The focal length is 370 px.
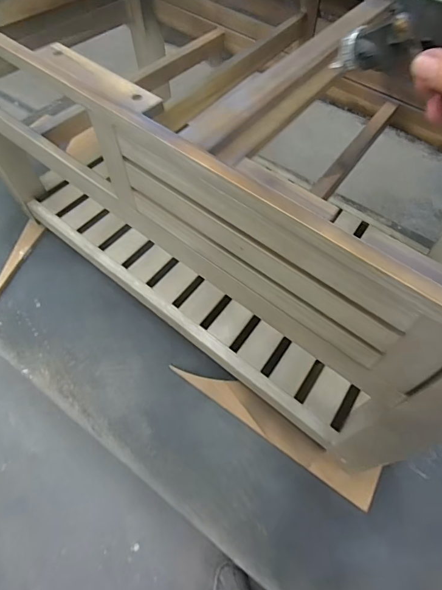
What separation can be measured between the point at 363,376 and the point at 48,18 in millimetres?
1146

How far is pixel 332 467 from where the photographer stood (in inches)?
37.26

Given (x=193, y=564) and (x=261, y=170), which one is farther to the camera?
(x=193, y=564)

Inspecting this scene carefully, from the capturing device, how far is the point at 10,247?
1273 mm

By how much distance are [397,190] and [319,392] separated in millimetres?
1344

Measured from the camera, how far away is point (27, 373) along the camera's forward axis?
43.26 inches

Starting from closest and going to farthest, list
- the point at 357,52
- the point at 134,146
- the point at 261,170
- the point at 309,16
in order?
the point at 357,52 → the point at 261,170 → the point at 134,146 → the point at 309,16

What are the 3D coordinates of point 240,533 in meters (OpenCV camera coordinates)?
(0.056, 0.475, 0.955)

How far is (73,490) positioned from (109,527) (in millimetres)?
151

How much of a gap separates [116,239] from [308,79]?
75.5 centimetres

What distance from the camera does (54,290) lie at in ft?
3.807

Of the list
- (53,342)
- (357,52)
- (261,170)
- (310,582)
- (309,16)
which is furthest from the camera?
(53,342)

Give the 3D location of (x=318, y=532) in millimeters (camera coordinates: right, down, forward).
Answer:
(220, 469, 922)

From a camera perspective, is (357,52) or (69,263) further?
(69,263)

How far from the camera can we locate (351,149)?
0.677 m

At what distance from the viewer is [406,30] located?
0.176 meters

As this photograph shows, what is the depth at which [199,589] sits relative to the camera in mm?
1239

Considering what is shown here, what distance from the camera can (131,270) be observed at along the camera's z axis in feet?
3.526

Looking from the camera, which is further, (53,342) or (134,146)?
(53,342)

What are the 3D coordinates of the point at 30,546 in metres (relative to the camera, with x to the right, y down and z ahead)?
(-0.506, 0.641, 1.308)

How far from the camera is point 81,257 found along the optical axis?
3.860 feet

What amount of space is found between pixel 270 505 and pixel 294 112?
84.0cm

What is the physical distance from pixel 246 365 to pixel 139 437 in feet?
1.026
